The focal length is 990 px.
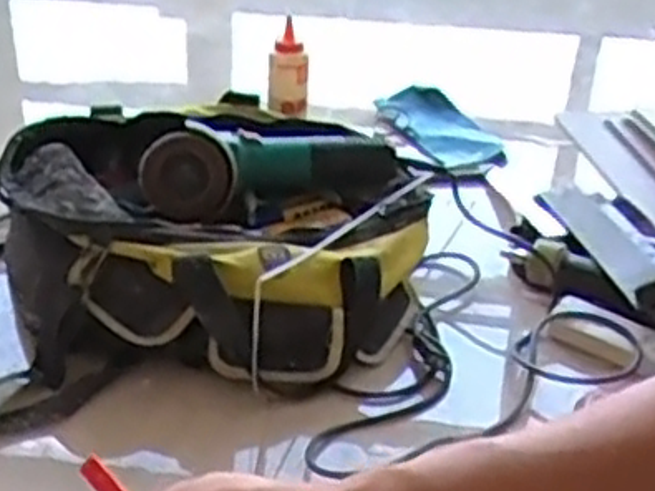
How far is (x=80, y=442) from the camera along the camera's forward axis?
910mm

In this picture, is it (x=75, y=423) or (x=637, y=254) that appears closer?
(x=75, y=423)

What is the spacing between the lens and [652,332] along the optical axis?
998 mm

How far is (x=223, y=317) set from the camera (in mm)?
917

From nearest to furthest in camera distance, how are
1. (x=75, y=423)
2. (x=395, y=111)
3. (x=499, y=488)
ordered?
1. (x=499, y=488)
2. (x=75, y=423)
3. (x=395, y=111)

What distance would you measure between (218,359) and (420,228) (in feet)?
0.820

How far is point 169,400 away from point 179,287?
11.0cm

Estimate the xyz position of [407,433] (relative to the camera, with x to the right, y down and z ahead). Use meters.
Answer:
(0.075, 0.178, 0.946)

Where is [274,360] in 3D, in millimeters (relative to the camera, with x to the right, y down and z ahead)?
(-51, 109, 938)

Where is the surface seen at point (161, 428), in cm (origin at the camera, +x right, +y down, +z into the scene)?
(-15.8, 17.5, 93.7)

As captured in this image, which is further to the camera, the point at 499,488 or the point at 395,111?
the point at 395,111

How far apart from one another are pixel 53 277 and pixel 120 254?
72 millimetres

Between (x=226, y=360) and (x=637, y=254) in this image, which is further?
(x=637, y=254)

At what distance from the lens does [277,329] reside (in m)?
0.935

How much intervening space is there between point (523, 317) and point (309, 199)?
272mm

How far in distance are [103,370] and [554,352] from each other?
0.453 metres

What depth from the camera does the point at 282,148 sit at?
3.535 ft

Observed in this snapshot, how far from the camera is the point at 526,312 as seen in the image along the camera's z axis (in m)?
1.113

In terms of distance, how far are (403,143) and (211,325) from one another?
1.938 feet

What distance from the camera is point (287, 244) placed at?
95.5cm

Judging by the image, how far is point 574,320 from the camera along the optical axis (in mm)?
1031

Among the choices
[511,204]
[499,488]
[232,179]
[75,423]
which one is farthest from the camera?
[511,204]

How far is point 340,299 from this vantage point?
0.964 m
